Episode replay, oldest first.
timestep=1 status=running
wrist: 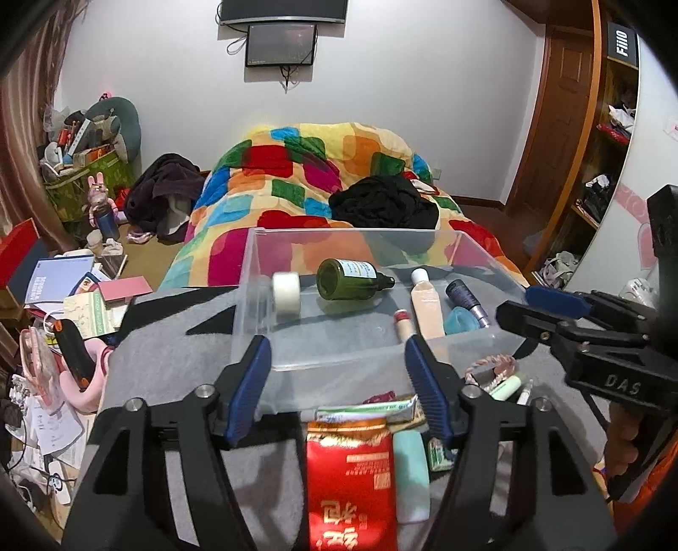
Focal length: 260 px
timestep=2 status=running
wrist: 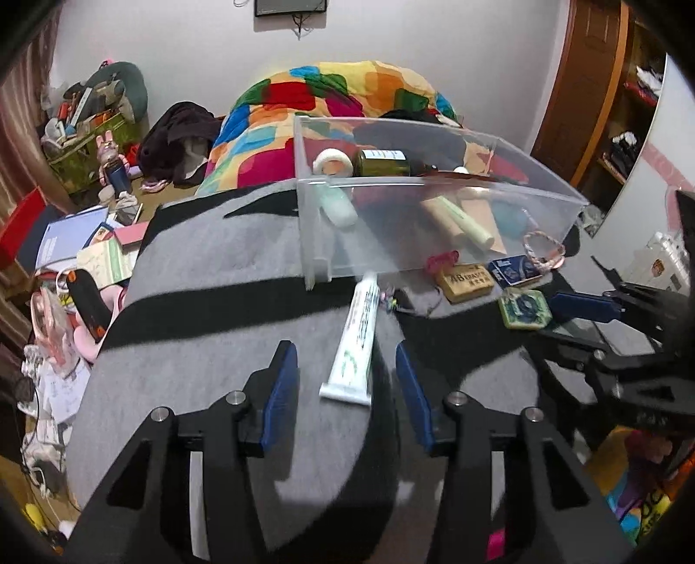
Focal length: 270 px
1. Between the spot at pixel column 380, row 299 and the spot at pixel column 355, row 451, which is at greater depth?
It's the spot at pixel column 380, row 299.
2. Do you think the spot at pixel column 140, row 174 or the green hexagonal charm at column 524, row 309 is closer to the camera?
The green hexagonal charm at column 524, row 309, it seems.
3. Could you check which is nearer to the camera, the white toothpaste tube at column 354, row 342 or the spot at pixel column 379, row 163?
The white toothpaste tube at column 354, row 342 is closer to the camera.
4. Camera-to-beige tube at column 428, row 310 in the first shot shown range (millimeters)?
That's 267 millimeters.
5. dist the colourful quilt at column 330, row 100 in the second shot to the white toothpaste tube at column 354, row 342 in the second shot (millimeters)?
Around 798 millimeters, point to point.
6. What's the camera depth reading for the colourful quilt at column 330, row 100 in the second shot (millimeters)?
Roughly 679 millimeters from the viewpoint.
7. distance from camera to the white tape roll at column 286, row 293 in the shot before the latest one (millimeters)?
Estimated at 232 millimeters.
